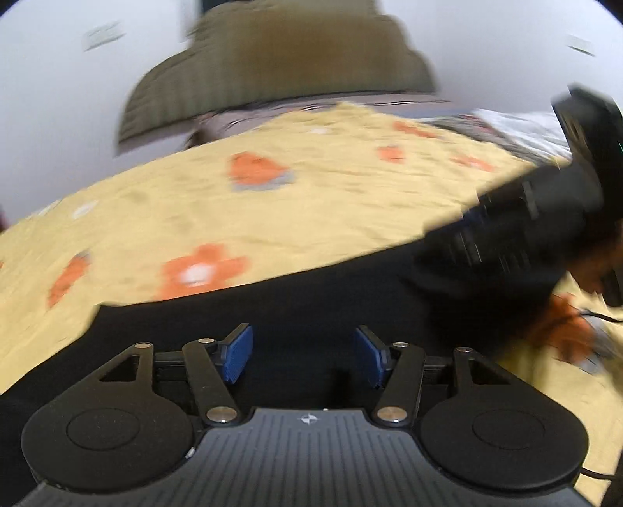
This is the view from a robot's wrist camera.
Operator: What's the as-the-crow-flies distance from the spot at pixel (x=422, y=460) to the spot at pixel (x=303, y=75), in cm? Number only.
Robot: 161.6
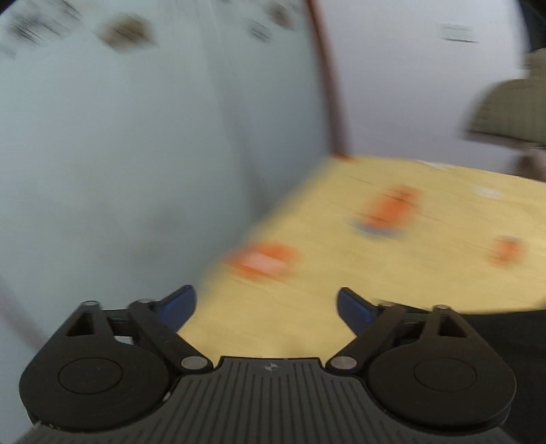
Operator: What's the as-the-crow-flies distance from the spot at pixel (x=141, y=210) to the spot at pixel (x=297, y=93), in cm? Number only.
Robot: 89.2
